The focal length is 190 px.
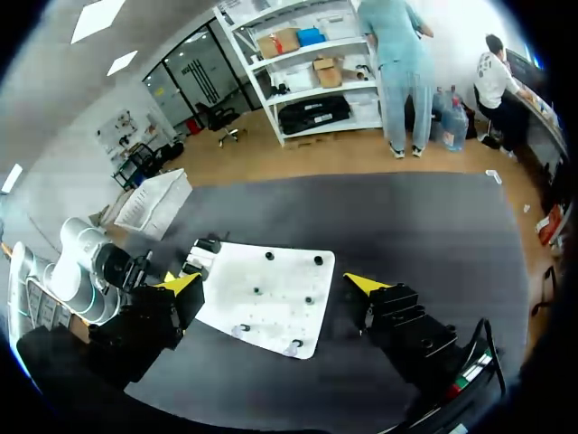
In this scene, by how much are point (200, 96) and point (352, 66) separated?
347.1 cm

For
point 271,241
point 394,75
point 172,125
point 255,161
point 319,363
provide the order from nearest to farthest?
point 319,363
point 271,241
point 394,75
point 255,161
point 172,125

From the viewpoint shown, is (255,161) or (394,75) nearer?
(394,75)

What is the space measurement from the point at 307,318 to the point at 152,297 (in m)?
0.21

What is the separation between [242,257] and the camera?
0.33 meters

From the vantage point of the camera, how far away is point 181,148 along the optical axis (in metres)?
3.52

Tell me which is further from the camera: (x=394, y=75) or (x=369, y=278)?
(x=394, y=75)

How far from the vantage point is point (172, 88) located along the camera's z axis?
3.29 meters

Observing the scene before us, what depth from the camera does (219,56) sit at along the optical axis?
272.7 centimetres

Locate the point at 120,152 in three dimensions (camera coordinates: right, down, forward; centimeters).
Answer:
(-330.2, -122.0, 284.4)

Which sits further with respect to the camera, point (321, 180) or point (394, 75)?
point (394, 75)

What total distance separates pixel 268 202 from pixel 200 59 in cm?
419.6

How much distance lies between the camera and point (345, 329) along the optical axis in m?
0.20

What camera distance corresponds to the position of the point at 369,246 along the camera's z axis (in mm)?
259

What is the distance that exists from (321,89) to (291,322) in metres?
1.75

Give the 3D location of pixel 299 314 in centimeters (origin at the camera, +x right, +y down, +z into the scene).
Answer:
(2.8, 13.8, 22.9)

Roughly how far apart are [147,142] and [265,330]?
484.2cm

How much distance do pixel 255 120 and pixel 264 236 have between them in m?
3.21

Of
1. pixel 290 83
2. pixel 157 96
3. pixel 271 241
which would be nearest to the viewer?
pixel 271 241

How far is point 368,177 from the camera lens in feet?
1.13

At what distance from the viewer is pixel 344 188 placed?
1.155 ft

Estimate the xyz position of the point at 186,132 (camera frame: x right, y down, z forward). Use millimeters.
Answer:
(-2427, -2064, 4337)

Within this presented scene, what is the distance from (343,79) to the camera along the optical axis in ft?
4.55
